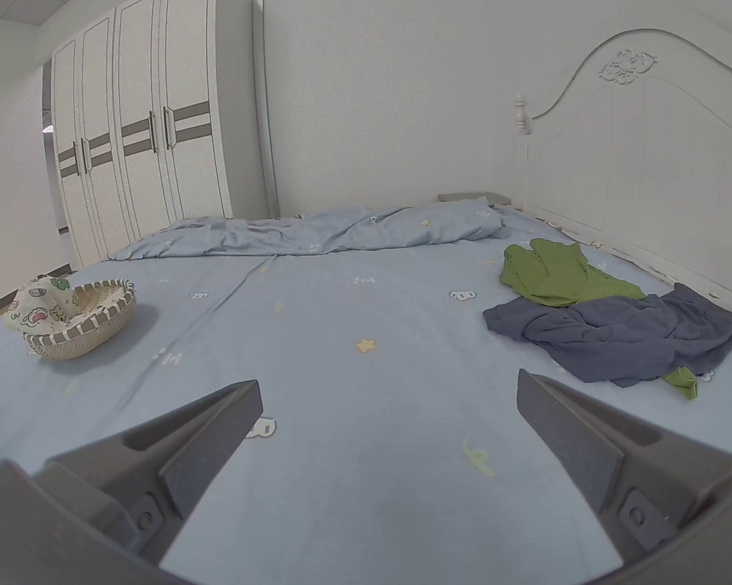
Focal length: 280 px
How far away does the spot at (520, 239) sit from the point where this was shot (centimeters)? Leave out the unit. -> 80.4
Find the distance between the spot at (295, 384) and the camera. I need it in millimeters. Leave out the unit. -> 372
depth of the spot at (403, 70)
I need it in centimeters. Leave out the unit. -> 141.8
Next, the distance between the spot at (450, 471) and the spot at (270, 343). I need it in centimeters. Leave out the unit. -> 33.2
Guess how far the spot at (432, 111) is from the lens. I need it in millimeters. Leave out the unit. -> 1536
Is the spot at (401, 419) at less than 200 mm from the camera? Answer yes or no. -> no
